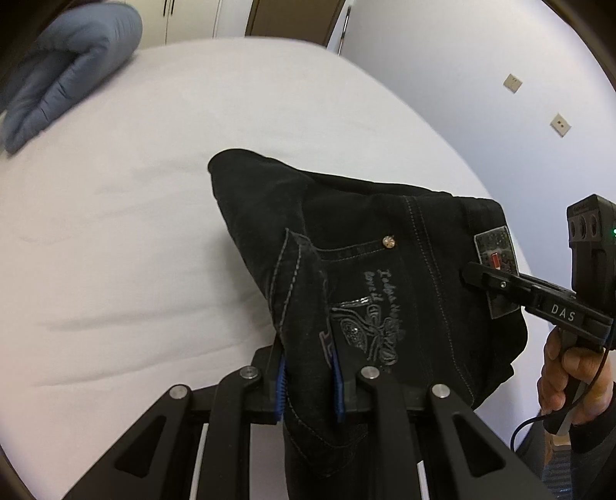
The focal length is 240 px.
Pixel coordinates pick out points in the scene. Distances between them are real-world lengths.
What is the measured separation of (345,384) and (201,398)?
4.8cm

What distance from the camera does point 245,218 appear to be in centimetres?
11.4

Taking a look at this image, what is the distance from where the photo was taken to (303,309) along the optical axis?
0.094 m

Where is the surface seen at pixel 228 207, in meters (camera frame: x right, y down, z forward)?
(-0.043, -0.032, 0.120)

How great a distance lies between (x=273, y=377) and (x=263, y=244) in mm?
59

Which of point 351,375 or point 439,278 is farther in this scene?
point 439,278

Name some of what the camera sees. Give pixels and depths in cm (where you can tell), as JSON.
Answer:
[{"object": "white bed", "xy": [116, 250]}, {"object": "black pants", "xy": [389, 270], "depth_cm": 17.1}]

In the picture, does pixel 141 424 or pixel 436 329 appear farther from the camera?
pixel 436 329

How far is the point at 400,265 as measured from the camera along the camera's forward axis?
174mm

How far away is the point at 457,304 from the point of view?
0.169m

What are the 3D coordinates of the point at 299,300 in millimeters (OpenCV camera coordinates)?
(-4, 14, 95)

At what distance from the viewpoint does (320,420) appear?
0.263ft

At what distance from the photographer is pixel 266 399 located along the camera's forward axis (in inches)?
2.56

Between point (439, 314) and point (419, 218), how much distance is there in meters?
0.081

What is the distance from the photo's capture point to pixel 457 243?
0.179m

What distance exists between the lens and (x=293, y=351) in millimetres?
87

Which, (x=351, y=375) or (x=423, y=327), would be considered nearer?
(x=351, y=375)
